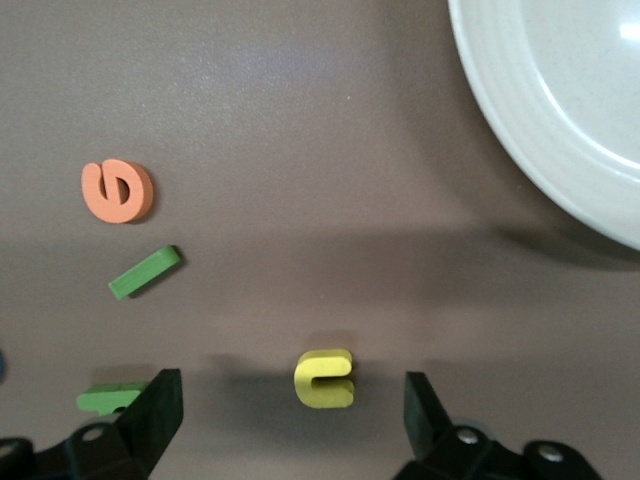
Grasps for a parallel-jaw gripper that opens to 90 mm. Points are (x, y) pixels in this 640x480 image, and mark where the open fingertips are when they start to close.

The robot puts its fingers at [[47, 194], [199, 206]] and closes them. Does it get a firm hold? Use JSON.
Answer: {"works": true}

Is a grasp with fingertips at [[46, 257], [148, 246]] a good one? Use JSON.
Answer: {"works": false, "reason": "misses"}

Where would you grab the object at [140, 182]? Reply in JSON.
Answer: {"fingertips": [[69, 195], [176, 186]]}

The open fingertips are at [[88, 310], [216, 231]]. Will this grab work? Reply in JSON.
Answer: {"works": true}

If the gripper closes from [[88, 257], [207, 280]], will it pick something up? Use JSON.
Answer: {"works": false, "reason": "slips"}

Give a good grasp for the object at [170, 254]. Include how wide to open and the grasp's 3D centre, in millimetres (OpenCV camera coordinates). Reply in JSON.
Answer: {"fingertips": [[104, 309], [196, 231]], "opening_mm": 57, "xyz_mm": [-73, 13, 163]}

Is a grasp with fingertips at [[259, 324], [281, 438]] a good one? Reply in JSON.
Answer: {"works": false, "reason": "misses"}

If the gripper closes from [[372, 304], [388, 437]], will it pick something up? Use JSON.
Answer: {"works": false, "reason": "misses"}

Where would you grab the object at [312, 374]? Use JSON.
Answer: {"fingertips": [[270, 374], [379, 375]]}

